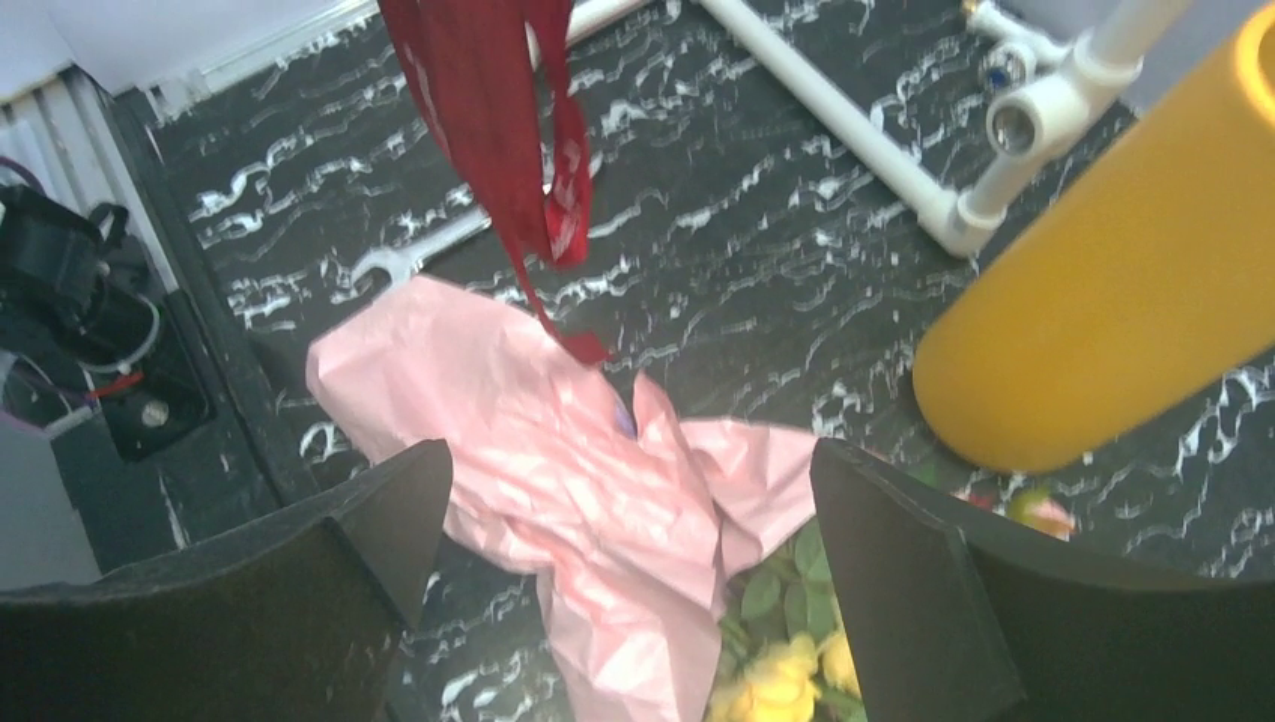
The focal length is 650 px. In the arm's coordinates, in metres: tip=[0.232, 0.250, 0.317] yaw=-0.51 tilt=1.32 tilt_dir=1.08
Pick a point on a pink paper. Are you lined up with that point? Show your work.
Pink paper: pixel (630, 512)
Spot straight below the gripper: (643, 575)
Offset right in the picture ~ -0.008 m
Offset up in the picture ~ 0.038 m
Picture right, in the arm's axes = (cos(yaw), sin(yaw)) = (cos(-0.51), sin(-0.51)) = (0.873, -0.488)
Picture up, in the arm's axes = (-sin(yaw), cos(yaw)) = (0.488, 0.873)
Move = offset right * picture right + offset up * picture up = -0.008 * (0.873, -0.488) + 0.038 * (0.488, 0.873) = (0.012, 0.037) m
New position = tip + move = (0.232, 0.250) + (0.012, 0.037) = (0.244, 0.287) m
Length of the move = sqrt(0.012**2 + 0.037**2) = 0.039 m
Lined up (within 0.02 m)? 0.039 >= 0.02, so no
